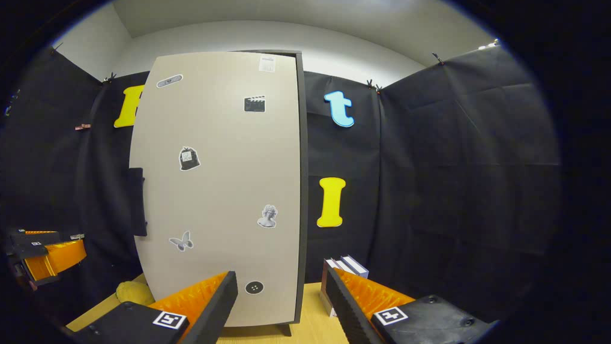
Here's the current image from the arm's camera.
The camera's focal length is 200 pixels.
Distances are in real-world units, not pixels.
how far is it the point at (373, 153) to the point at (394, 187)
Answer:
About 27.3 cm.
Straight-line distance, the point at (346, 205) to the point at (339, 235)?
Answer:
About 20.7 cm.
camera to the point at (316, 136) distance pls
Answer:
About 108.9 cm.
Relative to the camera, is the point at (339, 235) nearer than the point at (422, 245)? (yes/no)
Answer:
No.
